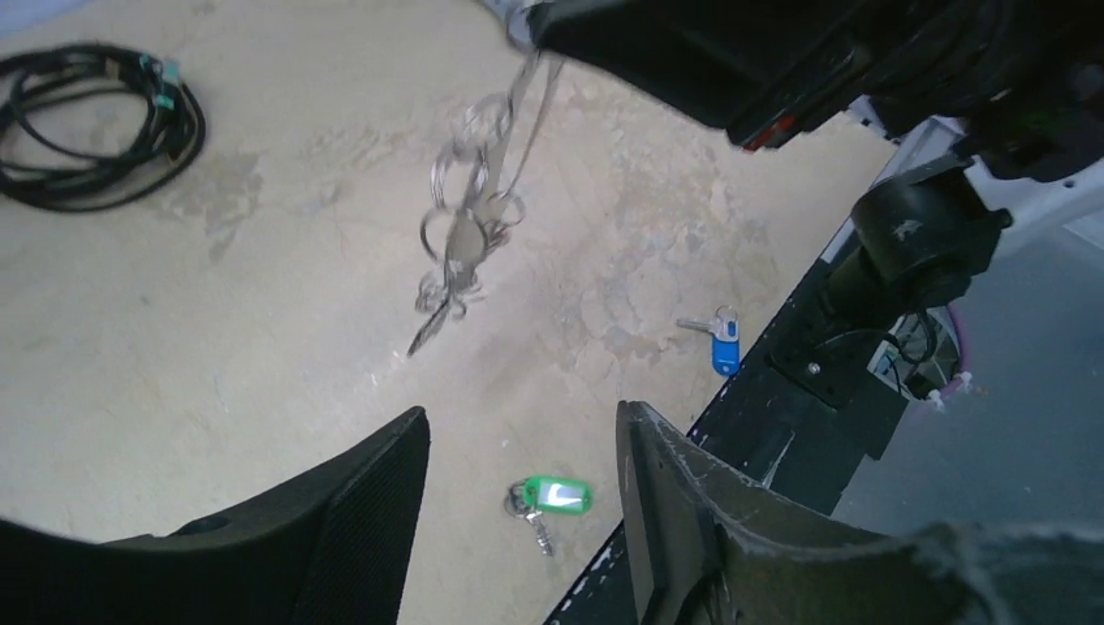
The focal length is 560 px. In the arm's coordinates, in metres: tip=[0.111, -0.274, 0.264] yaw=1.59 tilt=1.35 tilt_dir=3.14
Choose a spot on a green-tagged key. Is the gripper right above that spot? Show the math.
Green-tagged key: at (561, 495)
Going straight down, the gripper lands at: (503, 540)
Error right in the image ≈ 0.039 m
Error up in the image ≈ 0.029 m
Image right, in the arm's axes = (cos(yaw), sin(yaw)) = (cos(1.59), sin(1.59)) = (-0.019, 1.000)
Image up, in the arm's axes = (-sin(yaw), cos(yaw)) = (-1.000, -0.019)
Move = error right × image right + error up × image up = 0.039 × (-0.019, 1.000) + 0.029 × (-1.000, -0.019) = (-0.030, 0.038) m
Target = tip + move = (0.111, -0.274) + (-0.030, 0.038) = (0.081, -0.236) m
Length of the move = √((-0.030)² + 0.038²) = 0.048 m
Lined up (within 0.02 m)? 0.048 ≥ 0.02, so no
